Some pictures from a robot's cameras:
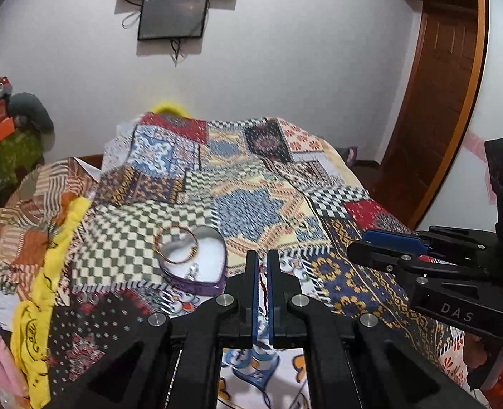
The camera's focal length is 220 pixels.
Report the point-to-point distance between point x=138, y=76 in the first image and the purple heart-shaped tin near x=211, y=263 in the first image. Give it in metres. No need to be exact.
1.34 m
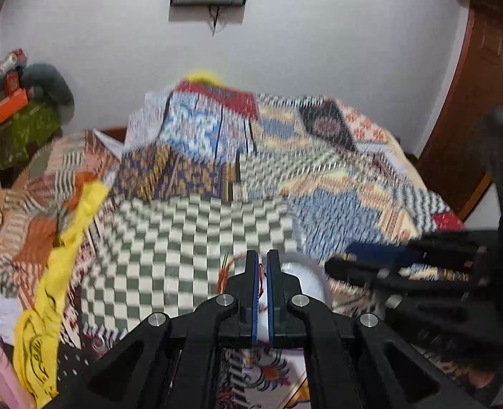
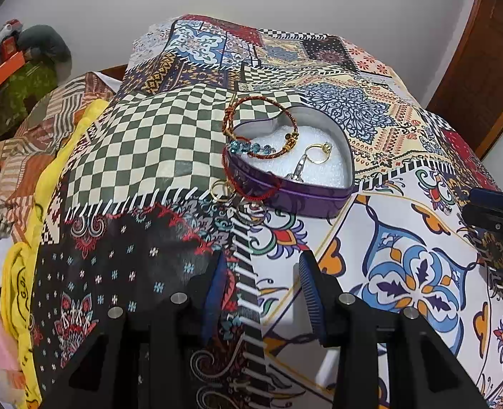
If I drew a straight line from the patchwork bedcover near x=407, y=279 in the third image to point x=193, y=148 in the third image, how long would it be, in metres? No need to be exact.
0.19 m
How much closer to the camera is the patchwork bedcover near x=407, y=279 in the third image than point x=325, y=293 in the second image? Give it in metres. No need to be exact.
0.08 m
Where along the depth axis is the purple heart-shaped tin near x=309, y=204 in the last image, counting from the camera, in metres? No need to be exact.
0.15 m
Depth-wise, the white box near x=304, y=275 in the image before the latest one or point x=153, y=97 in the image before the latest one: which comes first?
the white box near x=304, y=275 in the image before the latest one
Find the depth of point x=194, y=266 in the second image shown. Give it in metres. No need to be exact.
0.22 m
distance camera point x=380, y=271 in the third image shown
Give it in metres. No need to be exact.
0.12 m
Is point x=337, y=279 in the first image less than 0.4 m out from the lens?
yes
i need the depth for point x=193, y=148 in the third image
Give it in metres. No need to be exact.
0.18 m
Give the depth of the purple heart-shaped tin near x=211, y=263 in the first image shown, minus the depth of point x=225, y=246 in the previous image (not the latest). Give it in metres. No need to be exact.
0.04 m
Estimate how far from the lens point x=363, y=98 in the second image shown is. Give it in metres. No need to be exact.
1.33 m
